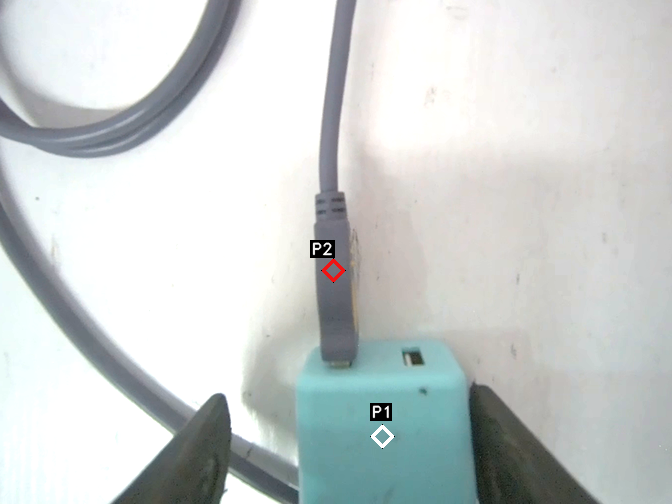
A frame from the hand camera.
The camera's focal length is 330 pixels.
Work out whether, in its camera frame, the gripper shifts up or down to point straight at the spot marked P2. up
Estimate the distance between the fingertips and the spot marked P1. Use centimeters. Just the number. 2.3
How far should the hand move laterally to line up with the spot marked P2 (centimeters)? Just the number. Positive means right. -0.2
